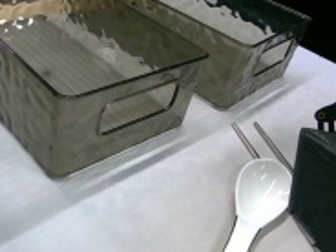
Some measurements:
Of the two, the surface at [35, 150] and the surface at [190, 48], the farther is the surface at [190, 48].
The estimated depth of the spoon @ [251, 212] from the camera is 31.4 cm.
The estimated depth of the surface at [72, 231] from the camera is 25.8 cm.
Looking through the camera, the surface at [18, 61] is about 26.5 cm away.
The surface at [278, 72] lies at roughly 49.9 cm from the camera.
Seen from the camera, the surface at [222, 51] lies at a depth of 39.7 cm.
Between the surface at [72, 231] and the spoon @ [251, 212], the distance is 13.8 cm.
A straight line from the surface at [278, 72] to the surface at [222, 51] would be 12.9 cm long.
